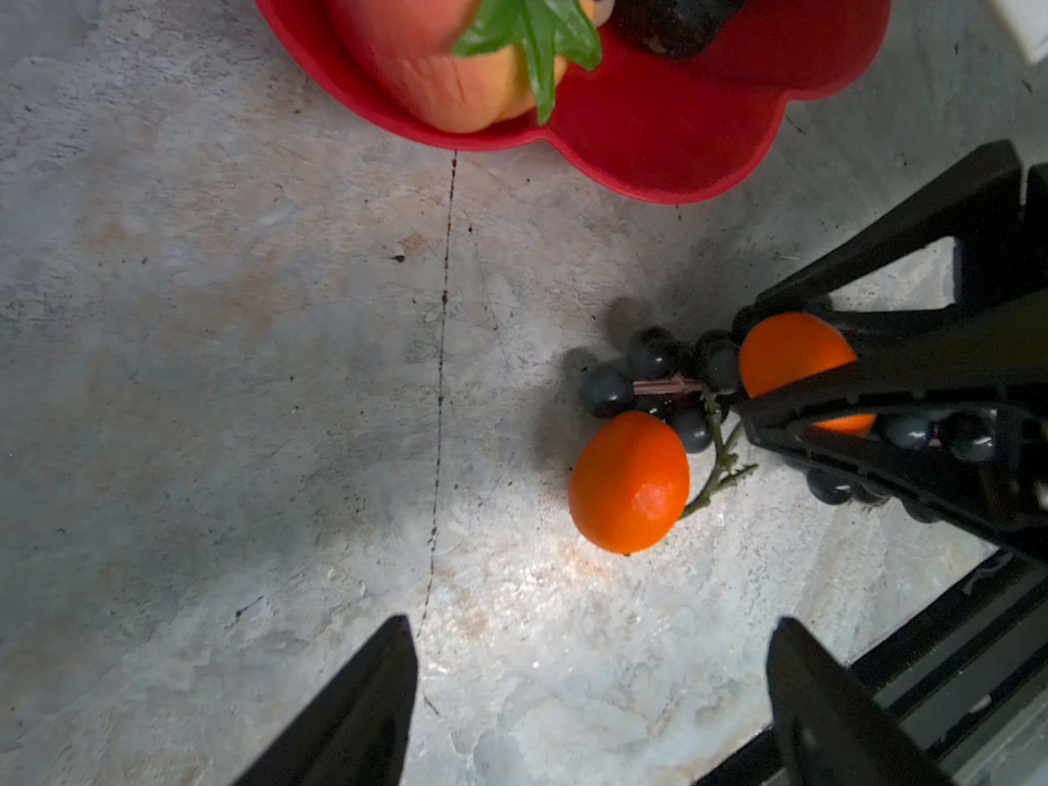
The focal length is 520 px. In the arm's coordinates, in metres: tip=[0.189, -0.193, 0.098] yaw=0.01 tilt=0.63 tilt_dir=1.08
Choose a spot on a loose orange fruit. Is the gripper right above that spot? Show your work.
Loose orange fruit: at (628, 484)
Going straight down, the gripper lands at: (496, 520)
Gap right in the picture ≈ 0.032 m
Gap up in the picture ≈ 0.017 m
Picture right, in the arm's axes = (cos(yaw), sin(yaw)) = (cos(0.01), sin(0.01)) = (1.000, 0.010)
Picture up, in the arm's axes = (-sin(yaw), cos(yaw)) = (-0.010, 1.000)
Move = gap right * picture right + gap up * picture up = 0.032 * (1.000, 0.010) + 0.017 * (-0.010, 1.000) = (0.032, 0.017) m
Goal = tip + move = (0.189, -0.193) + (0.032, 0.017) = (0.221, -0.176) m
Distance to move = sqrt(0.032^2 + 0.017^2) = 0.036 m
Lined up (within 0.02 m)? 0.036 >= 0.02, so no
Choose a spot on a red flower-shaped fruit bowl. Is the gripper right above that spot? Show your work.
Red flower-shaped fruit bowl: at (661, 135)
Going straight down, the gripper lands at: (496, 520)
Gap right in the picture ≈ 0.046 m
Gap up in the picture ≈ 0.122 m
Picture right, in the arm's axes = (cos(yaw), sin(yaw)) = (cos(0.01), sin(0.01)) = (1.000, 0.010)
Picture up, in the arm's axes = (-sin(yaw), cos(yaw)) = (-0.010, 1.000)
Move = gap right * picture right + gap up * picture up = 0.046 * (1.000, 0.010) + 0.122 * (-0.010, 1.000) = (0.045, 0.122) m
Goal = tip + move = (0.189, -0.193) + (0.045, 0.122) = (0.234, -0.071) m
Distance to move = sqrt(0.045^2 + 0.122^2) = 0.130 m
Lined up (within 0.02 m)? 0.130 >= 0.02, so no
